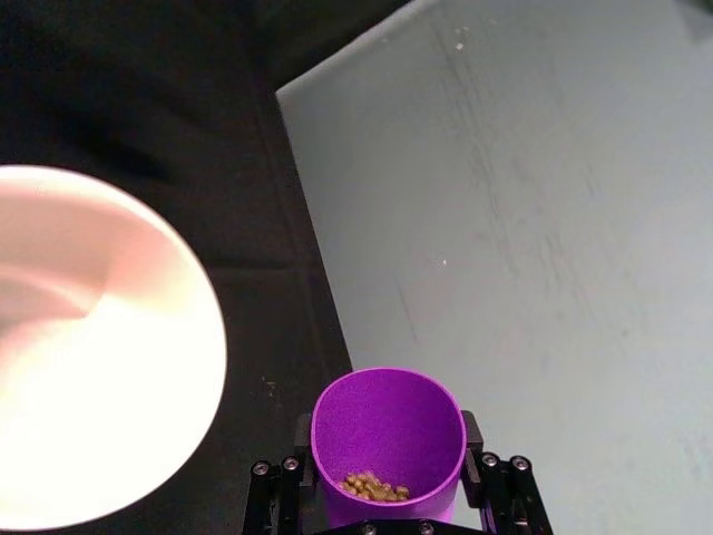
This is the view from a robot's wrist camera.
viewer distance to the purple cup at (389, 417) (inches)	7
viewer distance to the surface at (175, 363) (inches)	9
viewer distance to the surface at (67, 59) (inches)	11
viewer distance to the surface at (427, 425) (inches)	6
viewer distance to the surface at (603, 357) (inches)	23
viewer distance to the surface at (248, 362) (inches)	13
